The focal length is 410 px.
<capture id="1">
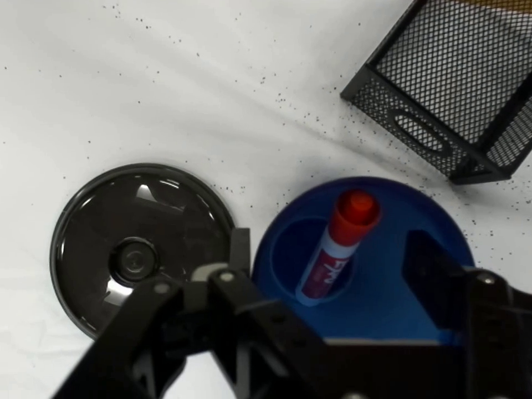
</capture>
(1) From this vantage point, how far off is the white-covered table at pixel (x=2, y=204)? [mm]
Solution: 261 millimetres
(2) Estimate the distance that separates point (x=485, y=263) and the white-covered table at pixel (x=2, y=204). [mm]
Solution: 317 millimetres
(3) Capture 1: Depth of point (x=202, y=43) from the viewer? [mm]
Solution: 267 millimetres
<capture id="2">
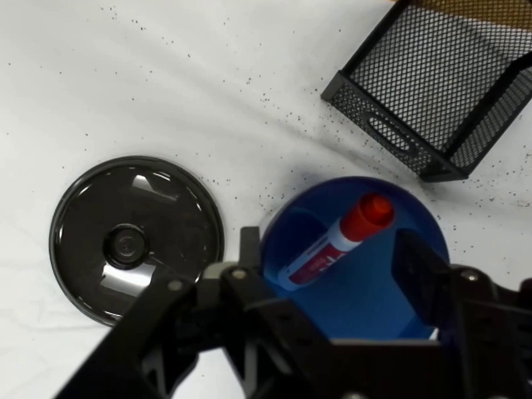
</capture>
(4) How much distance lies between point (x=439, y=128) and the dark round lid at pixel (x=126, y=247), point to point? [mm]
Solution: 237 millimetres
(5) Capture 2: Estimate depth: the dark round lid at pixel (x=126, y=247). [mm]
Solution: 279 millimetres
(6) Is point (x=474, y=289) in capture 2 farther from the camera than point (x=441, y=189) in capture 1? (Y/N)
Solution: N
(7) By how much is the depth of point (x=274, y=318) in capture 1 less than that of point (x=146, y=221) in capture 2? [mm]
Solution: 186 millimetres
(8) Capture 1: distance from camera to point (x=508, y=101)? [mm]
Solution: 275 millimetres
